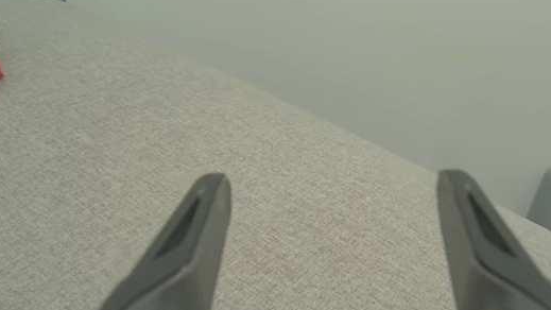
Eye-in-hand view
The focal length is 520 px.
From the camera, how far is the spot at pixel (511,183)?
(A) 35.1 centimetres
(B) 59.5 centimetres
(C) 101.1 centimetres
(B) 59.5 centimetres
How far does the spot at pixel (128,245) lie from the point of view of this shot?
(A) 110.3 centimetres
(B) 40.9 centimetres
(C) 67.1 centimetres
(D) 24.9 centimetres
(D) 24.9 centimetres
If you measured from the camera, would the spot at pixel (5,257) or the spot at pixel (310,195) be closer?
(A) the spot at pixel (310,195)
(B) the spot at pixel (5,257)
(B) the spot at pixel (5,257)
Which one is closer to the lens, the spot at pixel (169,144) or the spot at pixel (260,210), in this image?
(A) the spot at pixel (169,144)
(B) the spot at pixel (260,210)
(B) the spot at pixel (260,210)
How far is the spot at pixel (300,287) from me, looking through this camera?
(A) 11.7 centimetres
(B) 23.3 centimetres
(B) 23.3 centimetres
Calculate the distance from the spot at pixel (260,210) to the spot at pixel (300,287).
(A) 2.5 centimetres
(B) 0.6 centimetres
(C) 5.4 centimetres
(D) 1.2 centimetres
(C) 5.4 centimetres
